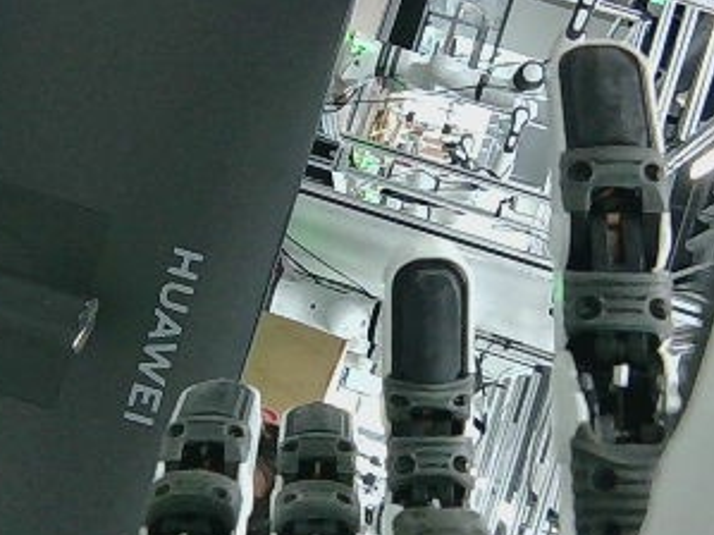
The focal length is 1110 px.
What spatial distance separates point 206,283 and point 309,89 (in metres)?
0.13

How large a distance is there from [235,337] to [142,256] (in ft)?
0.24

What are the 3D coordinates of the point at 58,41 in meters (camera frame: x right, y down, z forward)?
(-0.179, -0.136, 0.664)

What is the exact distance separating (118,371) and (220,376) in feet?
0.20

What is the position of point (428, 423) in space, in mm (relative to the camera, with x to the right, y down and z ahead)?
(14, 31, 219)

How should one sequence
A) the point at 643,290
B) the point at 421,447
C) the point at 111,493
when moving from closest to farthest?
the point at 643,290
the point at 421,447
the point at 111,493

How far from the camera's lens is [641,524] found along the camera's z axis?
158 millimetres

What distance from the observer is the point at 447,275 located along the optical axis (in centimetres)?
25.1

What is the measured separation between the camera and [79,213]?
2.146 feet

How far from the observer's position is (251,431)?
20.5 cm

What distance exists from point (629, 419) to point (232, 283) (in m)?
0.49

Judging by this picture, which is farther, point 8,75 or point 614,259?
point 8,75

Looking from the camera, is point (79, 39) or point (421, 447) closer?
point (421, 447)

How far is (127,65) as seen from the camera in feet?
2.16

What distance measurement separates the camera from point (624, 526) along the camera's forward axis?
0.16 m

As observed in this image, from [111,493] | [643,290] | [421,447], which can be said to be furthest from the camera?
[111,493]

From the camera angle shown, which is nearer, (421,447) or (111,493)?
(421,447)

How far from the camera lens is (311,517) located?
0.20 metres

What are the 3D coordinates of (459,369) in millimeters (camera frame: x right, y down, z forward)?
(22, 22, 240)

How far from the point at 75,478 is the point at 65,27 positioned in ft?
0.88

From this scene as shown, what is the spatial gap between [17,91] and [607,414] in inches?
22.14

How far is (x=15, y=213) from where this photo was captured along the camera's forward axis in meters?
0.66

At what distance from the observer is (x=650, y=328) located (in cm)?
17.3
